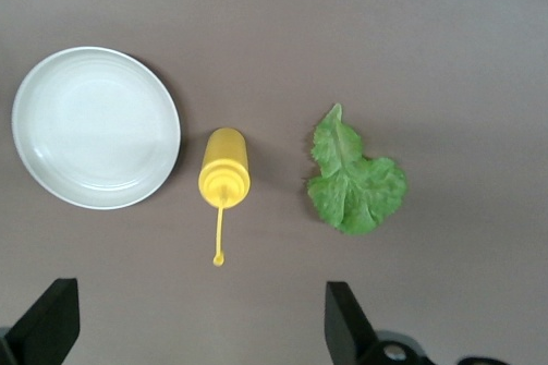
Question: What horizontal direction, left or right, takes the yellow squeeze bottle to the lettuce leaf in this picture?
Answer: right

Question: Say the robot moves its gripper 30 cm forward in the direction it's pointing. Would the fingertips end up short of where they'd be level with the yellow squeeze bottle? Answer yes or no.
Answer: no

